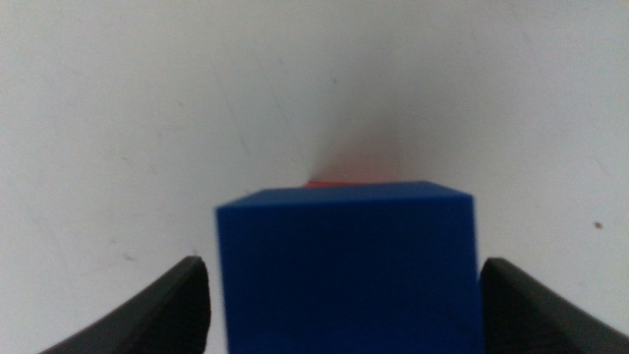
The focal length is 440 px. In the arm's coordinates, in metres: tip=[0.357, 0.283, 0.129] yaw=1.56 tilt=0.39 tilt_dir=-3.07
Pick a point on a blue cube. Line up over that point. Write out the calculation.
Blue cube: at (350, 265)
Going straight down, the gripper lands at: (335, 299)
Gap right in the picture ≈ 0.004 m
Gap up in the picture ≈ 0.009 m
Picture right, in the arm's axes = (cos(yaw), sin(yaw)) = (cos(1.56), sin(1.56)) = (0.011, 1.000)
Picture up, in the arm's axes = (-sin(yaw), cos(yaw)) = (-1.000, 0.011)
Move = gap right × picture right + gap up × picture up = 0.004 × (0.011, 1.000) + 0.009 × (-1.000, 0.011) = (-0.009, 0.004) m
Target = tip + move = (0.357, 0.283) + (-0.009, 0.004) = (0.348, 0.287) m
Length of the move = √((-0.009)² + 0.004²) = 0.010 m
Lined up before the move (within 0.02 m)? 0.010 < 0.02, so yes
